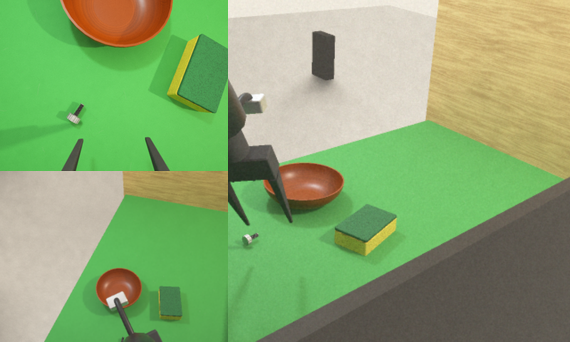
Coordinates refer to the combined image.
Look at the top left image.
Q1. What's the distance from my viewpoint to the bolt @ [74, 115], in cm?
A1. 22

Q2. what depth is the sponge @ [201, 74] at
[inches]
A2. 10

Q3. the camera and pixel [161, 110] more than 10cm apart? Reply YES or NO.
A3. YES

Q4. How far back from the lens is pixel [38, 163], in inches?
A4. 9

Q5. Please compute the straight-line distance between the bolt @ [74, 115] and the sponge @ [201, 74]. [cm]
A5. 20

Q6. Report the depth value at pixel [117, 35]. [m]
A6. 0.26

